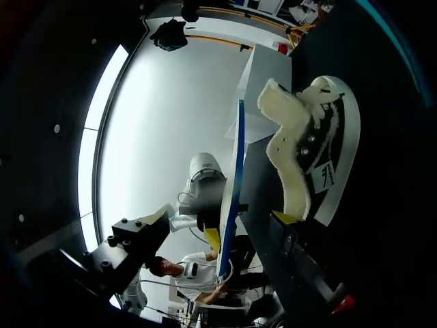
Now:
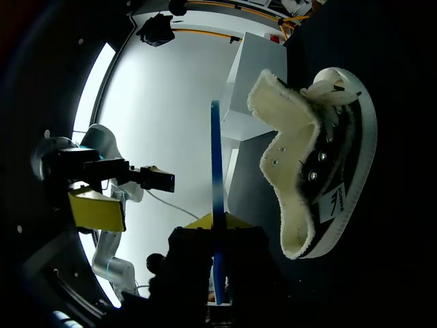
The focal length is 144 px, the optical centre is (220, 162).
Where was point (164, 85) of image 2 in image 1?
[176, 89]
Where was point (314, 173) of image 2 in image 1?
[306, 150]
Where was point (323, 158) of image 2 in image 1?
[312, 139]
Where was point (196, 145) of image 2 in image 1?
[205, 148]
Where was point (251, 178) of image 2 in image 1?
[258, 175]
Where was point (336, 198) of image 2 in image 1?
[326, 172]
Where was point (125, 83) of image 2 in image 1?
[138, 85]
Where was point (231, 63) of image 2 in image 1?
[241, 71]
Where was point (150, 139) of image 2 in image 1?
[161, 140]
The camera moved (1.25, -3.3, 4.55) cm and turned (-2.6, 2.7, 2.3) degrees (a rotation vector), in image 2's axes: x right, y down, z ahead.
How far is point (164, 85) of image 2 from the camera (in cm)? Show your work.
In image 1: (176, 89)
Lens distortion: too large to triangulate
Depth: about 143.3 cm
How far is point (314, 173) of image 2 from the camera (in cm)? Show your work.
In image 1: (306, 150)
Lens distortion: too large to triangulate
Depth: about 9.7 cm
